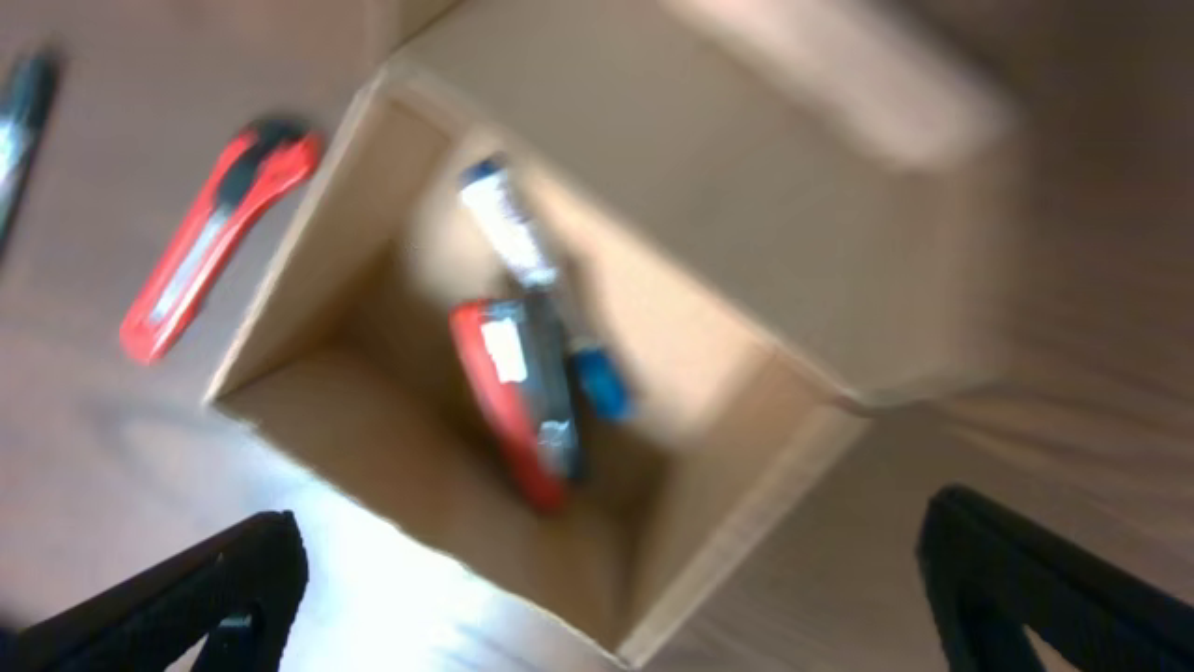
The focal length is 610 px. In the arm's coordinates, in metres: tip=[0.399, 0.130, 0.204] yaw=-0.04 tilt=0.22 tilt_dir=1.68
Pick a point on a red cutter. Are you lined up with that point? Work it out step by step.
Red cutter: at (267, 161)
Going straight down, the gripper lands at: (608, 314)
Gap right in the image: about -0.164 m
Gap up in the image: about 0.074 m
Image right, in the arm's axes = (cos(yaw), sin(yaw)) = (cos(-0.04), sin(-0.04)) = (0.999, -0.040)
Image up, in the arm's axes = (-sin(yaw), cos(yaw)) = (0.040, 0.999)
Move = gap right * image right + gap up * image up = -0.164 * (0.999, -0.040) + 0.074 * (0.040, 0.999) = (-0.161, 0.080) m
New position = tip + move = (0.399, 0.130) + (-0.161, 0.080) = (0.238, 0.210) m
Length of the move = sqrt((-0.161)^2 + 0.080^2) = 0.180 m
Lined up (within 0.02 m)? 0.180 >= 0.02, so no
